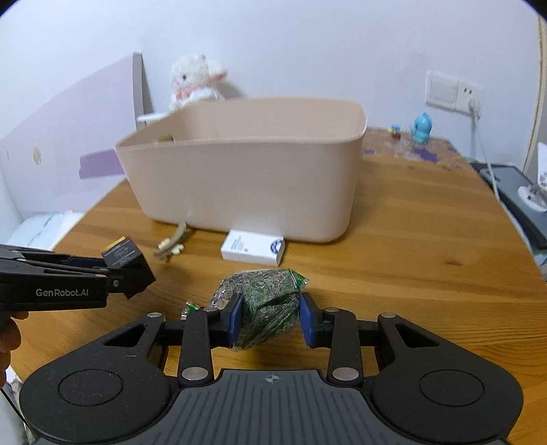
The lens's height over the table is 18.8 centimetres.
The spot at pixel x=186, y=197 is 5.6 centimetres above the table.
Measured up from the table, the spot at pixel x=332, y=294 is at 0.0 centimetres.
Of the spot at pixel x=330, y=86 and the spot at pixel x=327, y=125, the spot at pixel x=330, y=86 is higher.
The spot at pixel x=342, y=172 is 9.1 centimetres above the table.
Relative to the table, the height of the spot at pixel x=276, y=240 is 1.5 centimetres.
